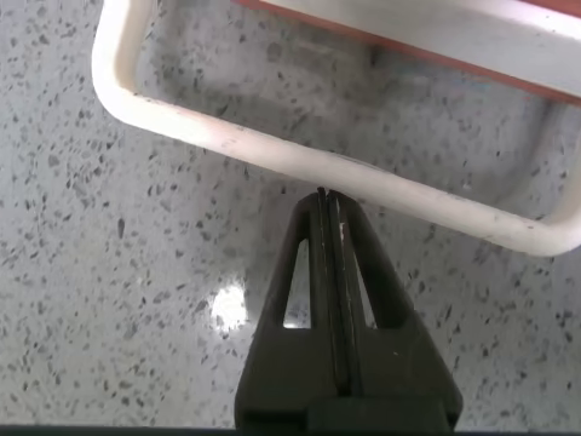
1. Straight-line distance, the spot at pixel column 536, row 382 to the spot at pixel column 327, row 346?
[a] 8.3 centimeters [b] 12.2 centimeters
b
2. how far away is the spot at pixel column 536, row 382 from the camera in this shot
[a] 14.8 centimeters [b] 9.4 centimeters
a
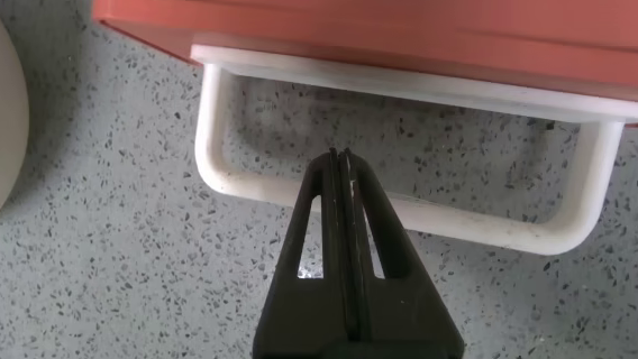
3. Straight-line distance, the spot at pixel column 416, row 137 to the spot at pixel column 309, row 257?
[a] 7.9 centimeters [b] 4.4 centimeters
a
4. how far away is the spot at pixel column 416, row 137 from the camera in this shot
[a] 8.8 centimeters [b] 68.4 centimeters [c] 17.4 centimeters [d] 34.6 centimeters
c
